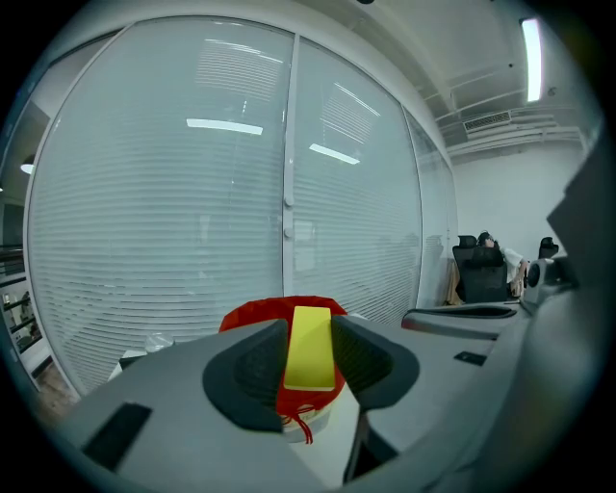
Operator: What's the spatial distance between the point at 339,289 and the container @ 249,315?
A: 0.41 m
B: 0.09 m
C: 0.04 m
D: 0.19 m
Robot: A
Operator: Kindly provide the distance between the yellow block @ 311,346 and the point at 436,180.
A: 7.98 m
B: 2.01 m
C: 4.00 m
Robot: B
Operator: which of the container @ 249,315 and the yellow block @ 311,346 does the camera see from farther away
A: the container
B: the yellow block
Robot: A
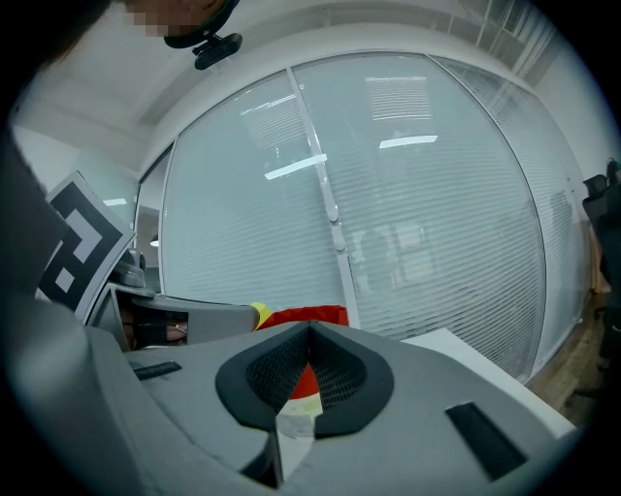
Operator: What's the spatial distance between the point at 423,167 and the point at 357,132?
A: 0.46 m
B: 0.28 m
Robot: B
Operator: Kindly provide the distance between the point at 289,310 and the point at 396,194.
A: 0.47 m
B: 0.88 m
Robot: A
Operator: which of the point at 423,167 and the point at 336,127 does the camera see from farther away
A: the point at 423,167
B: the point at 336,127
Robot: B
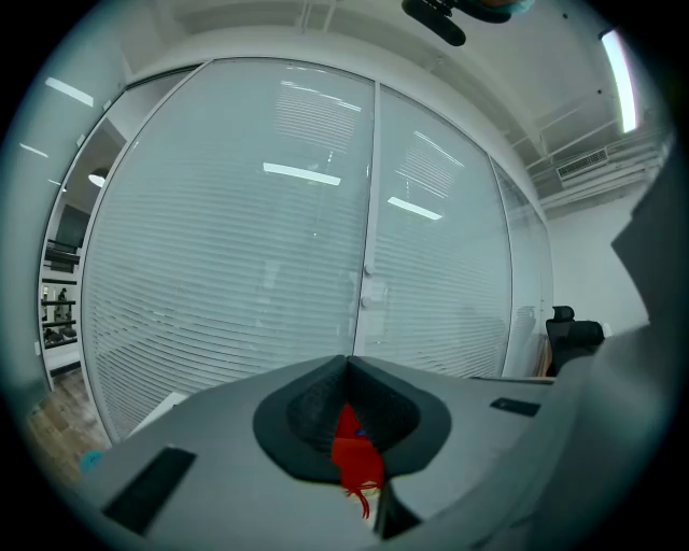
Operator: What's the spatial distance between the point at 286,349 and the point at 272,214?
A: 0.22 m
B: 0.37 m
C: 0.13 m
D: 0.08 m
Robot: B
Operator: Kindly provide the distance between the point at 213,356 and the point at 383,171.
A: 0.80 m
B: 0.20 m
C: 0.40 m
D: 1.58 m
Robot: A
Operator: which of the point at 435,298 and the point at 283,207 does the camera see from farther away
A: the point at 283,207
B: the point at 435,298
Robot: B
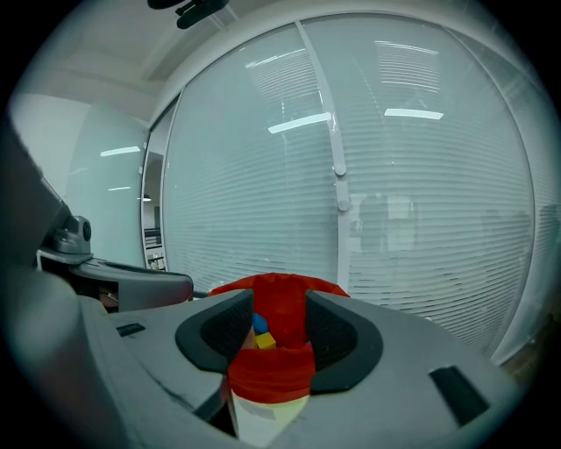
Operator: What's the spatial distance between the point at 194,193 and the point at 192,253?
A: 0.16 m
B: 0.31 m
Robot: B
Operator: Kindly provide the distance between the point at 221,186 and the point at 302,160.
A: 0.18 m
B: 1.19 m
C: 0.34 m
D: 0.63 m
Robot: C
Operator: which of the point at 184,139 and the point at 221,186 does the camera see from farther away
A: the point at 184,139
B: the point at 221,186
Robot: A
